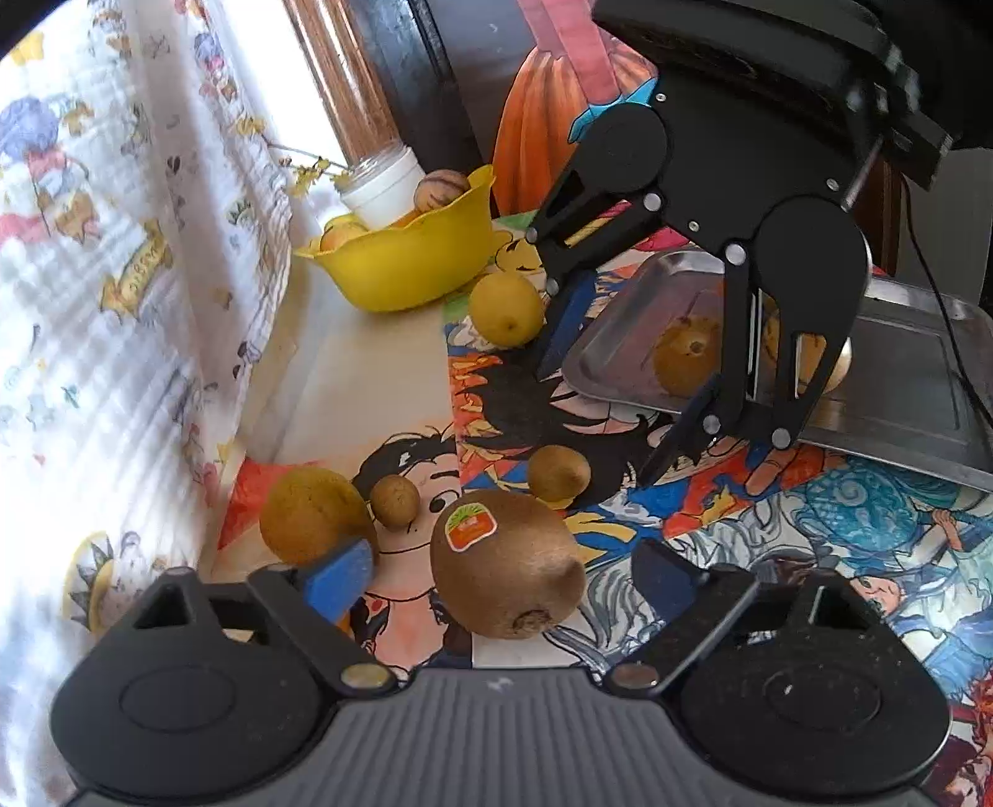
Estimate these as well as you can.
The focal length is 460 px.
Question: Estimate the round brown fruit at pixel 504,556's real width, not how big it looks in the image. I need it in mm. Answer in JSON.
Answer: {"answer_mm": 52}

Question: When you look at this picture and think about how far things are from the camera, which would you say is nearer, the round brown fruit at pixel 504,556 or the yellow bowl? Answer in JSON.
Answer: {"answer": "round brown fruit"}

